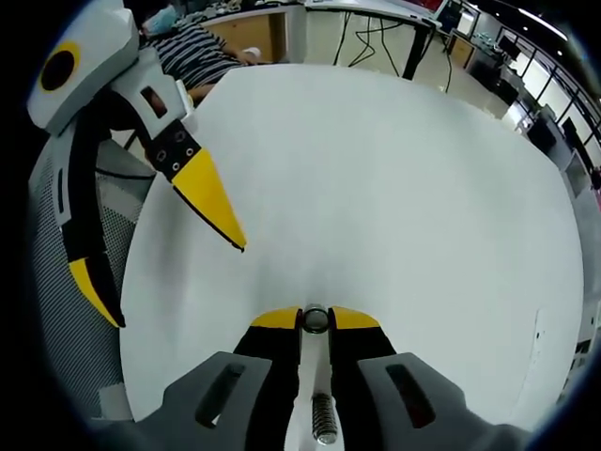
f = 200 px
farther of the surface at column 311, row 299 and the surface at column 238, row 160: surface at column 238, row 160
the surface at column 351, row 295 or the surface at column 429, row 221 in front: surface at column 351, row 295
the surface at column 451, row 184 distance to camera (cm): 19.0
